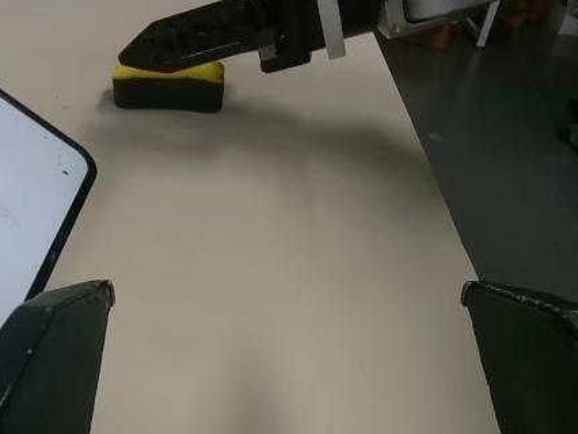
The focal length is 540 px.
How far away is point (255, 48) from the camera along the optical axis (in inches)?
11.77

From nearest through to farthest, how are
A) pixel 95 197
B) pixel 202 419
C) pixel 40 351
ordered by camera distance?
pixel 40 351 < pixel 202 419 < pixel 95 197

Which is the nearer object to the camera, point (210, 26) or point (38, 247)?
point (38, 247)

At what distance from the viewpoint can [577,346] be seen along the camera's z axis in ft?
0.235

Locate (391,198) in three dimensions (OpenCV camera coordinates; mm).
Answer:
(54, -9, 292)

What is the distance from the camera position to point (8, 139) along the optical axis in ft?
0.728

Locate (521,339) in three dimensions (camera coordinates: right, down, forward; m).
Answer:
(0.036, 0.019, 0.085)

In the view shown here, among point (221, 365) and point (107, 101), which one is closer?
point (221, 365)

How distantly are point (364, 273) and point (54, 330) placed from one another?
18.6 cm

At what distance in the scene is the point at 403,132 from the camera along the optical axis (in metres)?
0.351

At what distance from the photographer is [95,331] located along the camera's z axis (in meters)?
0.091

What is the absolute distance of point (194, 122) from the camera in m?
0.324

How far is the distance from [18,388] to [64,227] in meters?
0.179

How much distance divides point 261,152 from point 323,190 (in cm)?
4.5

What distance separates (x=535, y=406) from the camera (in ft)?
0.260

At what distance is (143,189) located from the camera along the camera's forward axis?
26.7 centimetres

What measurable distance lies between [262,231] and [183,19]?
0.420 ft

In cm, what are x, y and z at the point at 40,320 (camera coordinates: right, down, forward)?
(-3.4, 1.4, 7.0)

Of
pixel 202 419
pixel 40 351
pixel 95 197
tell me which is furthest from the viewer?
pixel 95 197

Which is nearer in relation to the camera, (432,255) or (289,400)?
(289,400)

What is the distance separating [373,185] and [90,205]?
15.0 centimetres

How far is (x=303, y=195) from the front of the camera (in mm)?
283

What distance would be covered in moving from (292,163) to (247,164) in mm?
26
